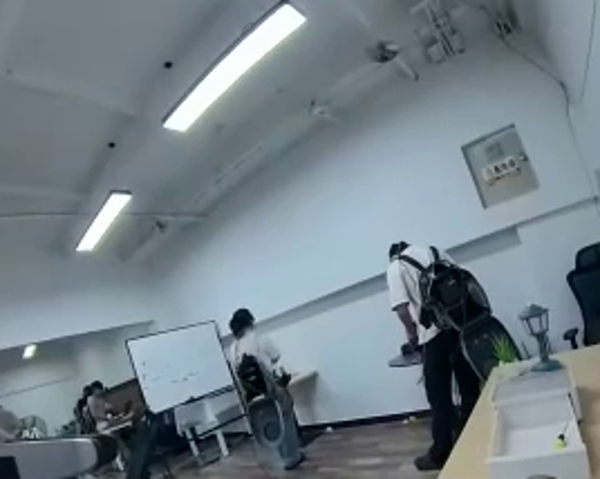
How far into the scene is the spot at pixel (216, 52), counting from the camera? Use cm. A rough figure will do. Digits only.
269
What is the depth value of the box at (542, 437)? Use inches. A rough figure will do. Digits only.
20
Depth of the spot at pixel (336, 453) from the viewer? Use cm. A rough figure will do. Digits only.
261
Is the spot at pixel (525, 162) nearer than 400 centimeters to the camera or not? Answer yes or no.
Yes.
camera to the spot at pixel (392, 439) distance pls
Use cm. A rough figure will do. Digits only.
250
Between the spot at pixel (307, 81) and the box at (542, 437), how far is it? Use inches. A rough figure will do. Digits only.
131
